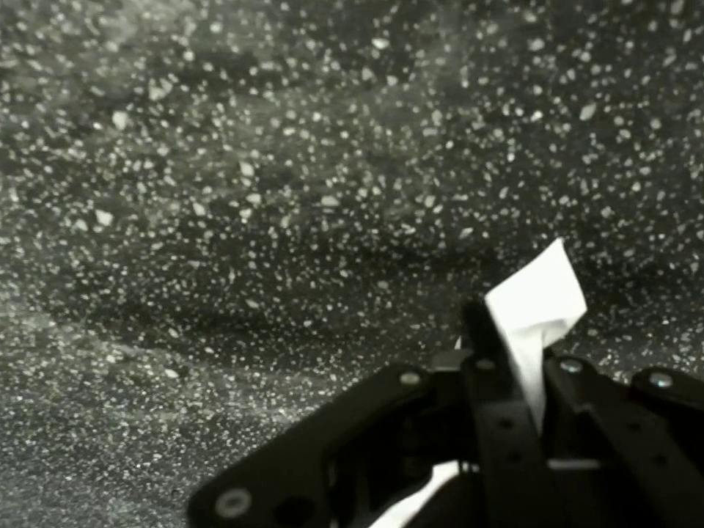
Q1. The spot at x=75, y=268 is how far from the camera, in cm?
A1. Depth: 19.2 cm.

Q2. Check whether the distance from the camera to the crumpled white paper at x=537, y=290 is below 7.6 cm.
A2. No.

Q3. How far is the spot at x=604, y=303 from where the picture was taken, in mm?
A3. Looks like 157 mm.

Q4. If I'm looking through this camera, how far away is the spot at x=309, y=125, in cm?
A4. Approximately 13.9 cm.

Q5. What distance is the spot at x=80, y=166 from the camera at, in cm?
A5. It's 16.3 cm away.

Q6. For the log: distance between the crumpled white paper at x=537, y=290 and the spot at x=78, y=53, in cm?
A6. Close to 13.0 cm.

